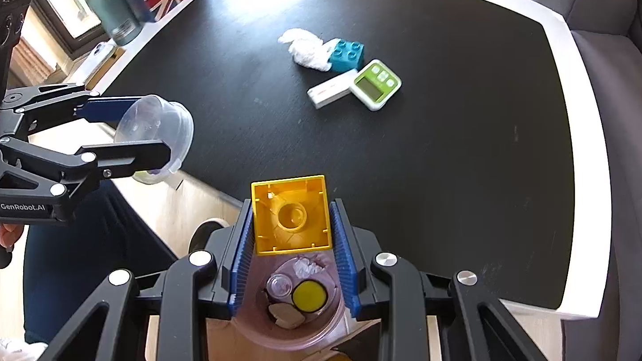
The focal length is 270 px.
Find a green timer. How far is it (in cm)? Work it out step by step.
Location: (376, 84)
Edges: (360, 70), (389, 97)
Size in pixels = sqrt((389 - 360)^2 + (97 - 70)^2) = 40 px
True size: about 3.9 cm
Distance = focal length * true size / size in pixels = 270 * 3.9 / 40 = 26.3 cm
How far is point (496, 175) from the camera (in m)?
0.197
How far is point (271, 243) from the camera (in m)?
0.108
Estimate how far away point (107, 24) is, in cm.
39.0
